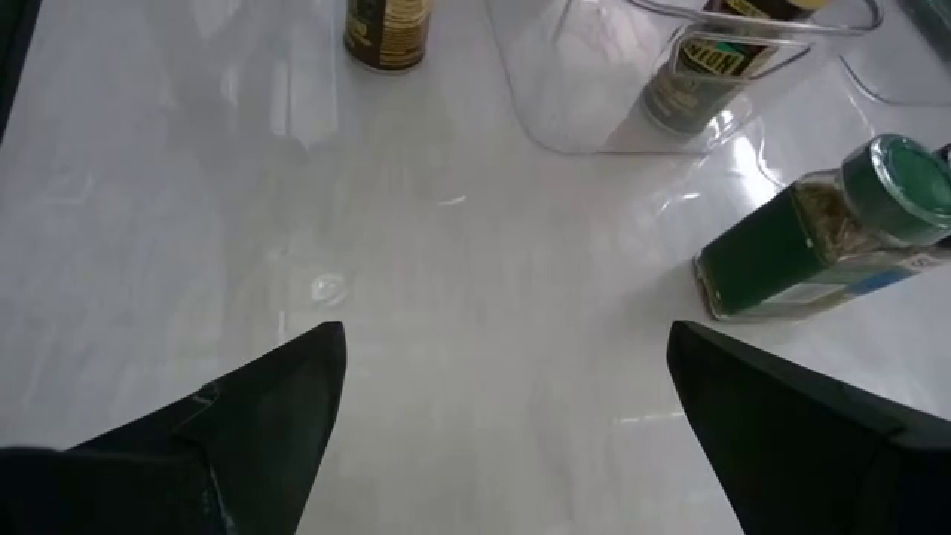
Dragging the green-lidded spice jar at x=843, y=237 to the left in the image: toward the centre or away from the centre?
Toward the centre.
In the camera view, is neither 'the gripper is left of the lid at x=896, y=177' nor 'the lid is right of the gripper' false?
Yes.
